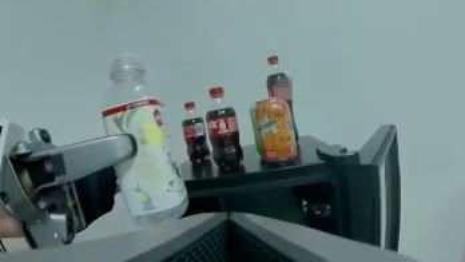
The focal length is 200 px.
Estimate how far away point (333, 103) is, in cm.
78.1
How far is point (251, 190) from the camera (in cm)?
33.0
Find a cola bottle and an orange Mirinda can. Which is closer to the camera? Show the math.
Cola bottle: pixel (191, 126), depth ≈ 51.4 cm
Orange Mirinda can: pixel (275, 123), depth ≈ 33.8 cm
Depths: 33.8 < 51.4
Answer: orange Mirinda can
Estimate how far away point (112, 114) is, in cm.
18.4
